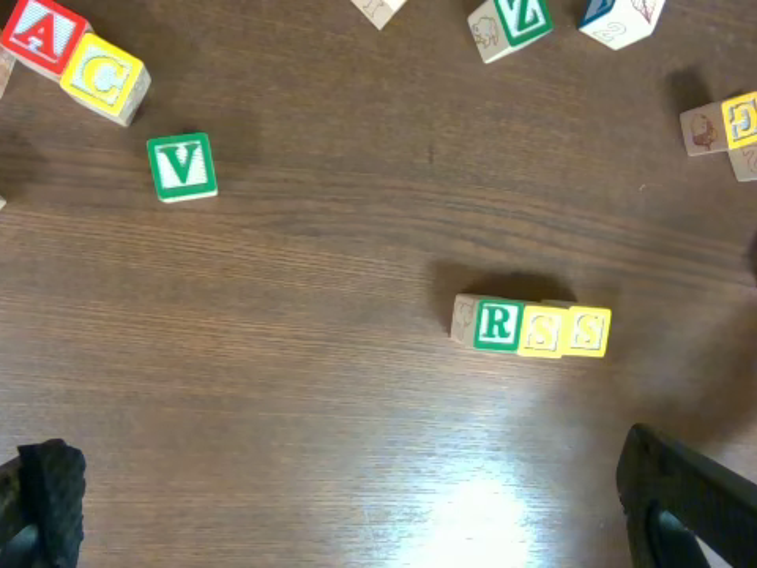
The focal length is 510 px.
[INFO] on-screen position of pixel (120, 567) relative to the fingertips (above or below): Below.
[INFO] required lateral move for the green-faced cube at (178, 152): Left.
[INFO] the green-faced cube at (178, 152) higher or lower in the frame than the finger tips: Higher.
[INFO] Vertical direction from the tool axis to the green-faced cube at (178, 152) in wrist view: Up.
